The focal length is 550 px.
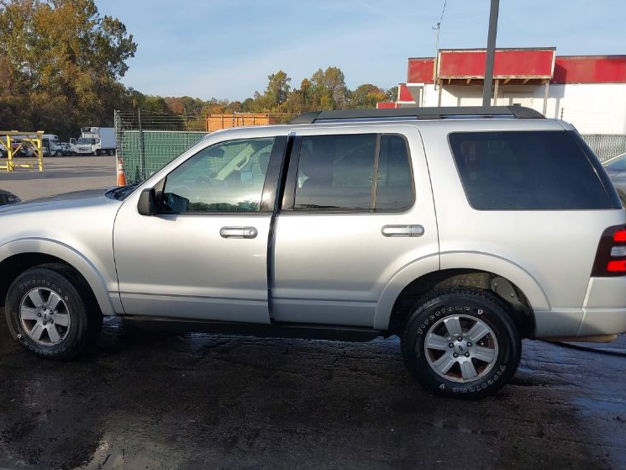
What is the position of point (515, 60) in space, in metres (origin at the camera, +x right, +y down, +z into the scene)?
(8.20, -7.05, 22.42)

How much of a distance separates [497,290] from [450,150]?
1.03 meters

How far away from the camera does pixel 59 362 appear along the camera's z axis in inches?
174

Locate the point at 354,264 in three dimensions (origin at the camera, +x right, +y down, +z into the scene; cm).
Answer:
(28, 20, 380)

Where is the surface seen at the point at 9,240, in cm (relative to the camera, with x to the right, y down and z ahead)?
(-239, 5, 433)

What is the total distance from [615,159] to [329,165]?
9.45 metres

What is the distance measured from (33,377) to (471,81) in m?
22.3

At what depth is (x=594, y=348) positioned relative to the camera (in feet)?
16.2

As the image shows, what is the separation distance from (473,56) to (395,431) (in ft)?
70.5

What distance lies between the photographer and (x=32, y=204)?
4606mm

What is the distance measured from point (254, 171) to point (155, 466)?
2081mm

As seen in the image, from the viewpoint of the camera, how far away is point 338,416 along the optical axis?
11.9 ft

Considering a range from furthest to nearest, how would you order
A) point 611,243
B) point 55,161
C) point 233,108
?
point 233,108
point 55,161
point 611,243

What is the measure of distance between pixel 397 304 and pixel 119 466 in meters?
2.07

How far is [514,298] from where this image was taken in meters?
3.82

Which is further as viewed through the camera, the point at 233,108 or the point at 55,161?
the point at 233,108

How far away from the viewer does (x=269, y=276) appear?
3.94 m

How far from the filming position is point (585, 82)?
23581 millimetres

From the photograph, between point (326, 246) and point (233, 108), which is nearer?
point (326, 246)

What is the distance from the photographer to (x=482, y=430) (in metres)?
3.47

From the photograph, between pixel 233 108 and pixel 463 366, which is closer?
pixel 463 366

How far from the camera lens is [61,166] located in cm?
3165

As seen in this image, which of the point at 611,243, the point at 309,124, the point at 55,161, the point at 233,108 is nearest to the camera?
the point at 611,243
